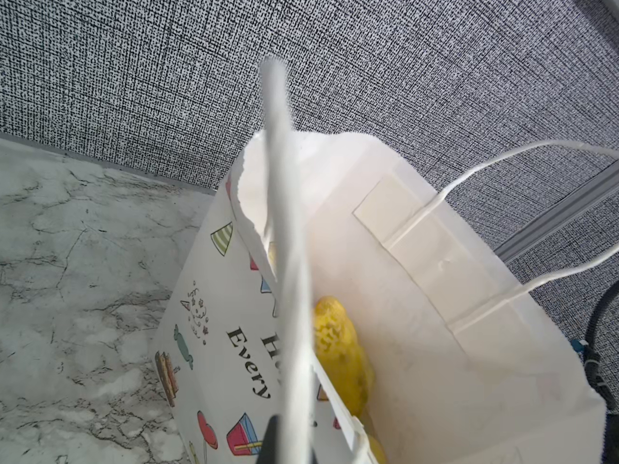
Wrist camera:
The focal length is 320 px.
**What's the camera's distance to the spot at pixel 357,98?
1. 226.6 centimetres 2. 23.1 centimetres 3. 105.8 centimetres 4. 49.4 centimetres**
4. 49.4 centimetres

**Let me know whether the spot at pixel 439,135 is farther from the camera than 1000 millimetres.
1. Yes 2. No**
2. No

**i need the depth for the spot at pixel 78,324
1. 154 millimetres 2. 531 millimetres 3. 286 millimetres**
3. 286 millimetres

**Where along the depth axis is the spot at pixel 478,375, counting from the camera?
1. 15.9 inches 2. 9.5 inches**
2. 9.5 inches

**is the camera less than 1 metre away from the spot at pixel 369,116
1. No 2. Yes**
2. Yes

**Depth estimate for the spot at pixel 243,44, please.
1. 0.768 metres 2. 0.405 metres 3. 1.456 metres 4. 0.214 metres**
2. 0.405 metres

